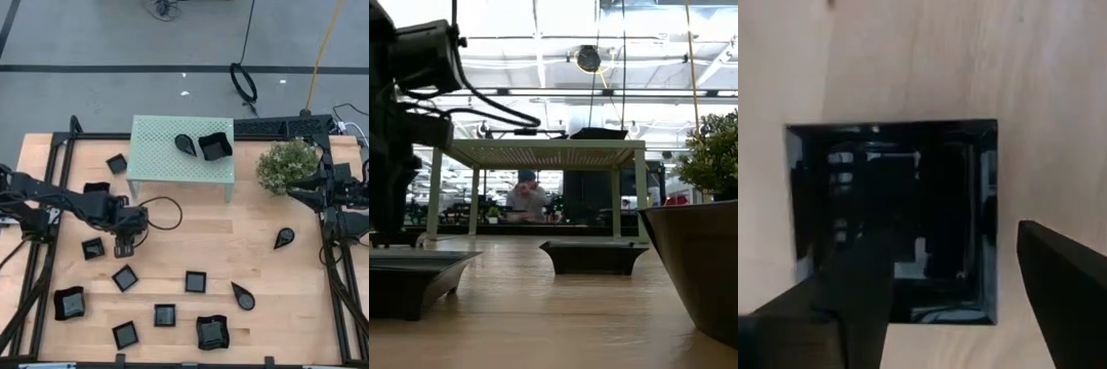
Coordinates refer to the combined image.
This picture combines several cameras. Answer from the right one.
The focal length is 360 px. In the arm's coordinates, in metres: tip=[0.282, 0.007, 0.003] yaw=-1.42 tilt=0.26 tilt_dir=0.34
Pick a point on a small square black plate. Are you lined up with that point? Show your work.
Small square black plate: pixel (892, 218)
Going straight down, the gripper lands at: (952, 231)
Error right in the image: about -0.019 m
Error up in the image: about 0.004 m
Image right, in the arm's axes = (cos(yaw), sin(yaw)) = (cos(-1.42), sin(-1.42)) = (0.150, -0.989)
Image up, in the arm's axes = (-sin(yaw), cos(yaw)) = (0.989, 0.150)
Move = error right * image right + error up * image up = -0.019 * (0.150, -0.989) + 0.004 * (0.989, 0.150) = (0.001, 0.019) m
Goal = tip + move = (0.282, 0.007) + (0.001, 0.019) = (0.283, 0.026) m
Distance to move = sqrt(0.001^2 + 0.019^2) = 0.019 m
Lined up (within 0.02 m)? 0.019 < 0.02, so yes
